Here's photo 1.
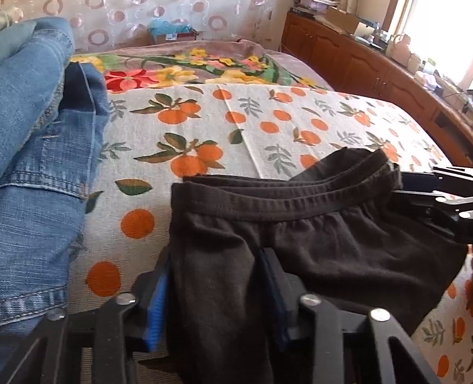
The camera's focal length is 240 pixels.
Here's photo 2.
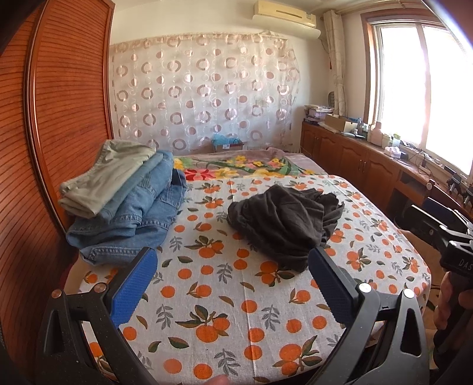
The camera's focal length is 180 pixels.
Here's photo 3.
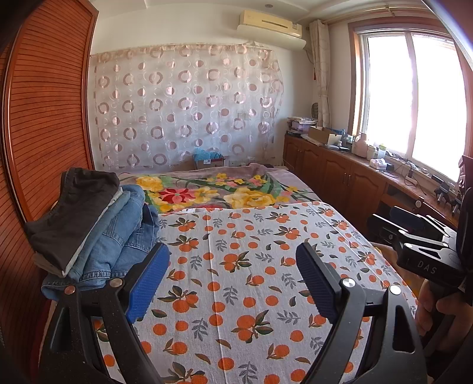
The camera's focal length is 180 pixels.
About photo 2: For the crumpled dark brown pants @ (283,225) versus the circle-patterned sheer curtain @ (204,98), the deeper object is the circle-patterned sheer curtain.
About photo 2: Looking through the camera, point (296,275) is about 25 cm away.
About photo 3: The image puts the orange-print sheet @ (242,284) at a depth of 29 cm.
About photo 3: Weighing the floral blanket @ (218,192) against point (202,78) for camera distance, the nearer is the floral blanket @ (218,192).
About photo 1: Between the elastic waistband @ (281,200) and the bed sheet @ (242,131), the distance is 10 cm.
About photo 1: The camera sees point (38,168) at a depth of 9 cm.
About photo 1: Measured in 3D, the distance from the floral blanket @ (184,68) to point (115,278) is 92 cm.
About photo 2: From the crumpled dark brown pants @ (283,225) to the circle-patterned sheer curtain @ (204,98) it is 195 cm.
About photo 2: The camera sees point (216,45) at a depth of 148 cm.
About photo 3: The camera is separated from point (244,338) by 20 cm.
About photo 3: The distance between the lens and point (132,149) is 179 cm.
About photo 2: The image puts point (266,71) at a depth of 172 cm.
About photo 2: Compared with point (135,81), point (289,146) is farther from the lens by 72 cm.
